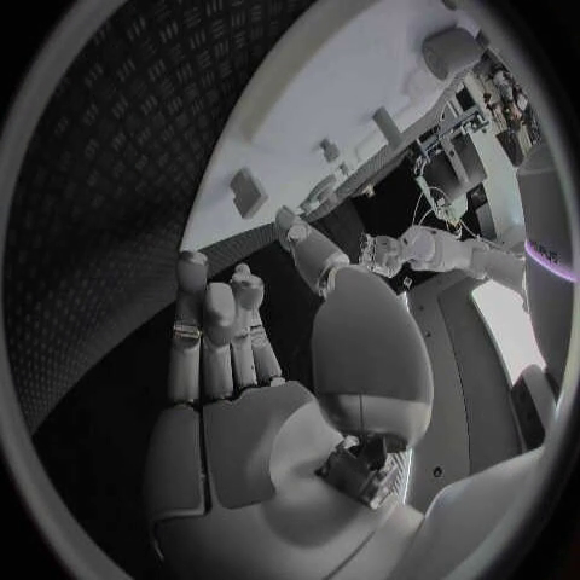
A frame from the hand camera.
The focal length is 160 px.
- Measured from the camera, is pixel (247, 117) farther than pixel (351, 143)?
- No.
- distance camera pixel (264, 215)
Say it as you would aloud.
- Twenty-two centimetres.
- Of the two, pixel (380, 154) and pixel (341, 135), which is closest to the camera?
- Pixel (341, 135).
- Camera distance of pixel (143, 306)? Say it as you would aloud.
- Fourteen centimetres.
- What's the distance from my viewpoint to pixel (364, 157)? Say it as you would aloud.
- Twenty-five centimetres.
